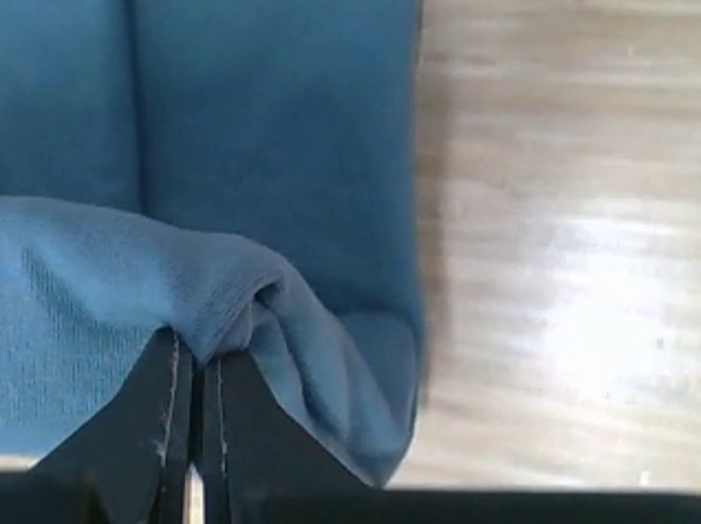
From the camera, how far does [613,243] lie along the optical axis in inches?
9.22

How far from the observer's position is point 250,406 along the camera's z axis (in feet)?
0.340

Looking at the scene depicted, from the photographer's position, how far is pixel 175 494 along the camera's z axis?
0.080 meters

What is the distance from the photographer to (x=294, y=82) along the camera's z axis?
0.786ft

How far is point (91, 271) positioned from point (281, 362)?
0.118ft

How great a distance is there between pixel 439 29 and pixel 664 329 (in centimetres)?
9.7

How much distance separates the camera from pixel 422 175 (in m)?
0.244

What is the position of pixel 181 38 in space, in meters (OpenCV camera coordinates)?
(-0.049, -0.065, 0.246)

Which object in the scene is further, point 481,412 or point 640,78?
point 481,412

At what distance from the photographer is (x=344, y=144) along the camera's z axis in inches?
9.48

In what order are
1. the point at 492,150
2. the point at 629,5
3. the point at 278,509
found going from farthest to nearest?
the point at 492,150 > the point at 629,5 > the point at 278,509

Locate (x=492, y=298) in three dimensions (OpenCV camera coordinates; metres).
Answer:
(0.039, 0.010, 0.250)

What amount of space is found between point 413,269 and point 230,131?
6.6cm

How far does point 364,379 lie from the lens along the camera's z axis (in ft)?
0.624

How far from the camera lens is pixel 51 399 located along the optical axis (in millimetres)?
155

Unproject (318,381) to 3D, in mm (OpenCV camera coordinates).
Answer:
(-6, 22, 158)

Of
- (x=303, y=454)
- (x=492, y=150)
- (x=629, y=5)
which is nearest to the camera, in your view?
(x=303, y=454)

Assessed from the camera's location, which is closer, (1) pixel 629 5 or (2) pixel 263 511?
(2) pixel 263 511

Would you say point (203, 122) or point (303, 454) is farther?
point (203, 122)

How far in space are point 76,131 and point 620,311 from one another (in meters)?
0.165

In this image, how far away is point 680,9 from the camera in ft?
0.690

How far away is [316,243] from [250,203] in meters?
0.023

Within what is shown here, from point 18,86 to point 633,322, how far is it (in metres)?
0.194
